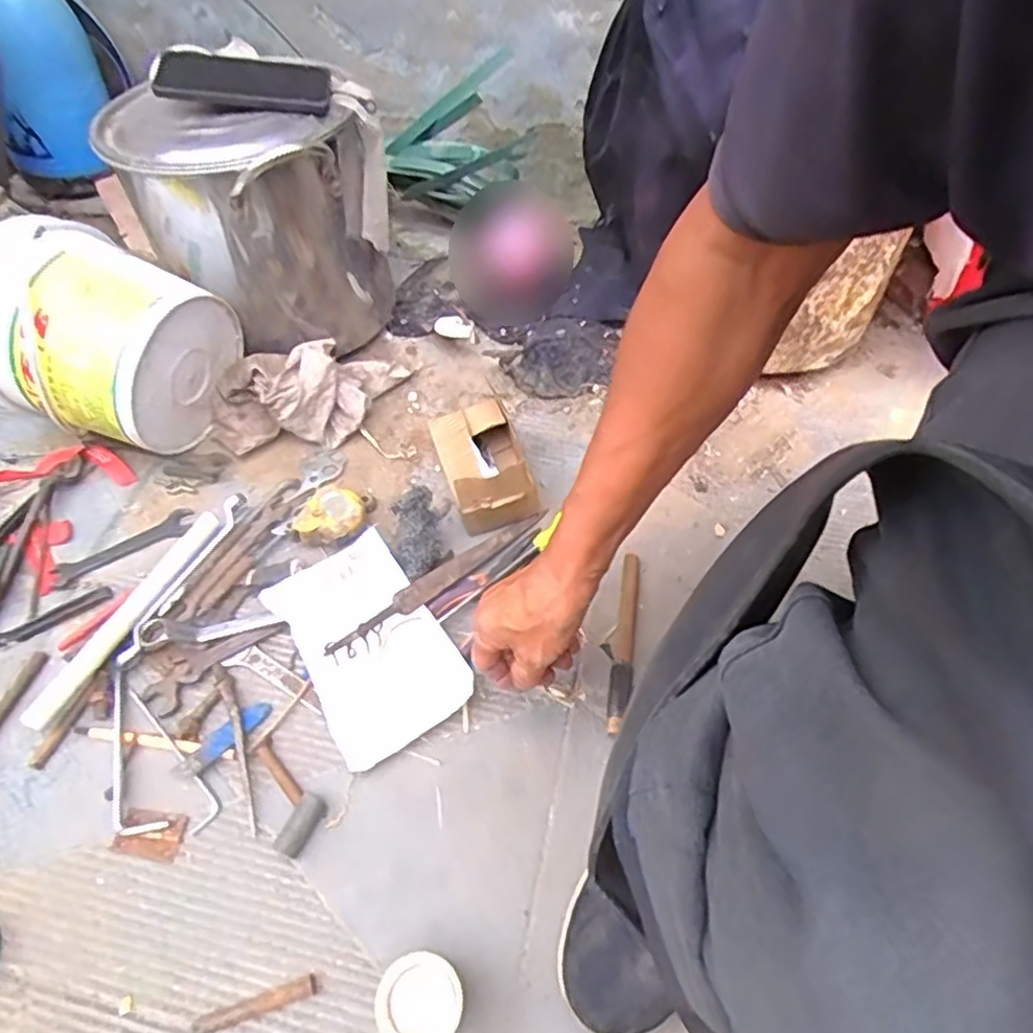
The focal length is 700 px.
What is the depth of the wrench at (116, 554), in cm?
70.8
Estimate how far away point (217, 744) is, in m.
0.587
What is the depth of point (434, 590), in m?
0.671
